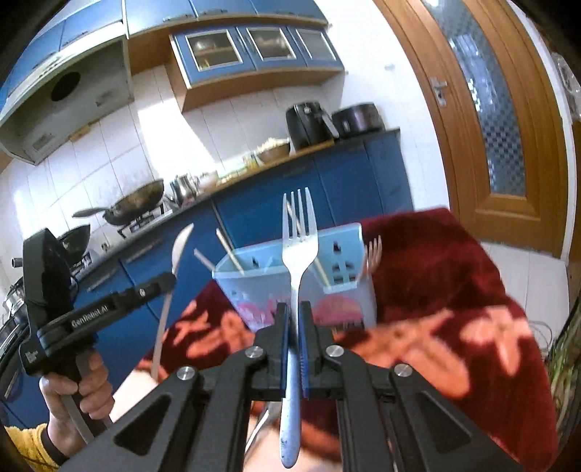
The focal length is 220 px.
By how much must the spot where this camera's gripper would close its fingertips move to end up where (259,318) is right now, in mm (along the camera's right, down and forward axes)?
(-43, 51, 154)

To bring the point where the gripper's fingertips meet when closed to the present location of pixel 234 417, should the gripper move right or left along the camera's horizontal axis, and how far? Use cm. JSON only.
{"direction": "left", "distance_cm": 1.7}

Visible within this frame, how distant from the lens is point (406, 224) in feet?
1.352

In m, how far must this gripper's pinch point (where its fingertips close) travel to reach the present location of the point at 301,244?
0.048

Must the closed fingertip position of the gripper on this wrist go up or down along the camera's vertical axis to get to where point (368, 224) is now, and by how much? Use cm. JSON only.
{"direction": "up", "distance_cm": 9.8}

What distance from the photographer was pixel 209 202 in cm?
70.8

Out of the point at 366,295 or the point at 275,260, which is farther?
the point at 275,260

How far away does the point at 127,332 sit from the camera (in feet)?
1.962

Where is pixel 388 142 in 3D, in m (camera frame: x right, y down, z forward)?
(0.598, -0.678, 1.161)

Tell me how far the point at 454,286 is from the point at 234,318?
0.354m

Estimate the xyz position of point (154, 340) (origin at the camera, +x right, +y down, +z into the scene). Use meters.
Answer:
(-0.503, 0.322, 0.658)

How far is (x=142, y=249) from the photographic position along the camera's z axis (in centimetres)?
60.6

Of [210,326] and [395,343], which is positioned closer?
[395,343]

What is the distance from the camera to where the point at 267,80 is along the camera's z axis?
1035 millimetres

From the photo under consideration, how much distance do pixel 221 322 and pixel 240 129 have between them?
3.932 ft

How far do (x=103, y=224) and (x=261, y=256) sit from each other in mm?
1092

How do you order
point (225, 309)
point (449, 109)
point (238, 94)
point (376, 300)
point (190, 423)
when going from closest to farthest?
1. point (190, 423)
2. point (376, 300)
3. point (225, 309)
4. point (449, 109)
5. point (238, 94)

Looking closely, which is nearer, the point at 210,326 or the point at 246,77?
the point at 210,326

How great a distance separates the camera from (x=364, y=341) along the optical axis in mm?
221

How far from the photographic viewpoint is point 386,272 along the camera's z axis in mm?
311

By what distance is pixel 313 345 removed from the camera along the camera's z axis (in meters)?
0.082

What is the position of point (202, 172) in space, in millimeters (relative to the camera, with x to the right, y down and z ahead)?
(-498, -443, 1117)

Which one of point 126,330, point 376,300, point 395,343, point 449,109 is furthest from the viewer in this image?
point 449,109

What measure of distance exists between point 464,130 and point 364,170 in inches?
26.80

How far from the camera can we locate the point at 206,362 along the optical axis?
27.3cm

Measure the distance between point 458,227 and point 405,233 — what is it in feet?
0.356

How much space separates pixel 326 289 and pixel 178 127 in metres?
1.255
